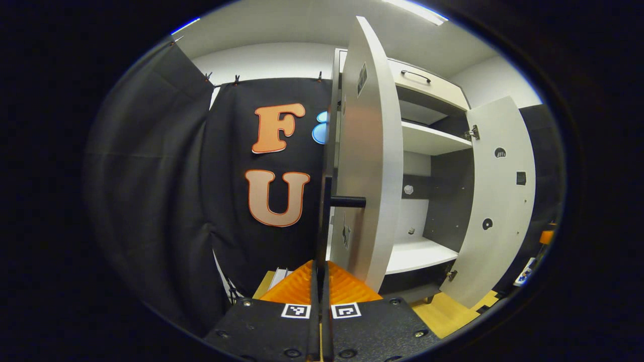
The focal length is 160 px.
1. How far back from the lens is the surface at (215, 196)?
687 mm
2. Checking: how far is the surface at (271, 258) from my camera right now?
727 mm
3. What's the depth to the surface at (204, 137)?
669 mm
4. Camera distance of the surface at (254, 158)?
701 mm
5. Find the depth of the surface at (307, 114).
724 mm
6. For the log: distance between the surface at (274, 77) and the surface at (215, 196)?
831 mm
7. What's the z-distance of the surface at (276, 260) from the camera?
729 mm
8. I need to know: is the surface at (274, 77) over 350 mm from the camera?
yes
